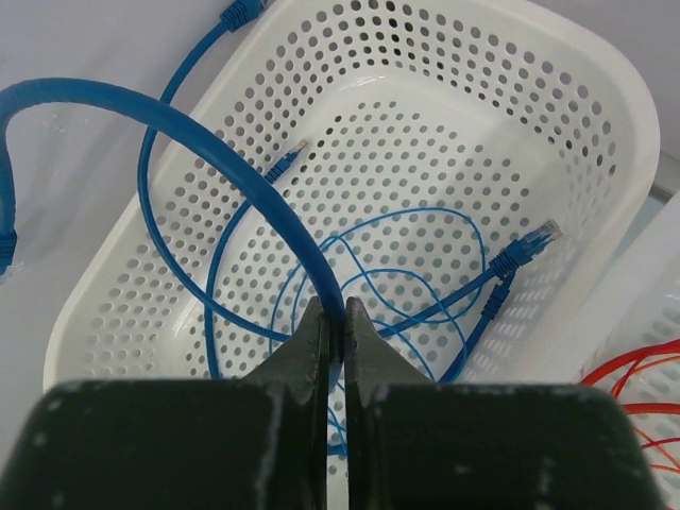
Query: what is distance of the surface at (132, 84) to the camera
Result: 23.4 centimeters
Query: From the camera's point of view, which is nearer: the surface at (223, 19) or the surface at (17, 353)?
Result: the surface at (223, 19)
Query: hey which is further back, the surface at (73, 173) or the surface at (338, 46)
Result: the surface at (338, 46)
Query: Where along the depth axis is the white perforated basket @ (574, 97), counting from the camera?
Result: 22.2 centimeters
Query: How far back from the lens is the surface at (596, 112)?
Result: 21.2 centimeters
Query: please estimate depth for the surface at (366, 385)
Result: 7.5 centimeters
